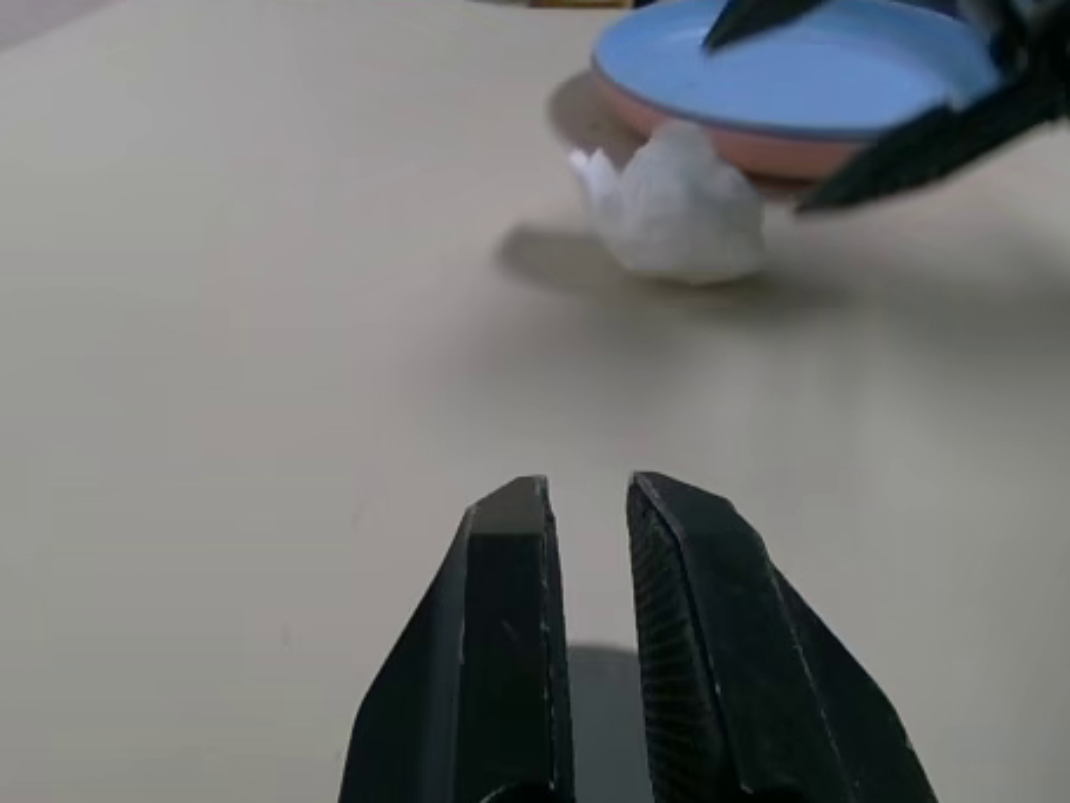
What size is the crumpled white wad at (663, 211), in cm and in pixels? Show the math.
Real size: about 5.4 cm
Edge pixels: (595, 231), (753, 185)
Size in pixels = sqrt((753 - 595)^2 + (231 - 185)^2) = 165 px
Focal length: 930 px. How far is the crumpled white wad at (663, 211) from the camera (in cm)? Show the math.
Depth = focal length * real size / size in pixels = 930 * 5.4 / 165 = 30.4 cm
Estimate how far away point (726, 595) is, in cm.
7.2
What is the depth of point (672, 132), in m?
0.301
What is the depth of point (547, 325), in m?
0.298
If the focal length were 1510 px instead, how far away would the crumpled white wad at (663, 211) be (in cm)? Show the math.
Depth = focal length * real size / size in pixels = 1510 * 5.4 / 165 = 49.4 cm
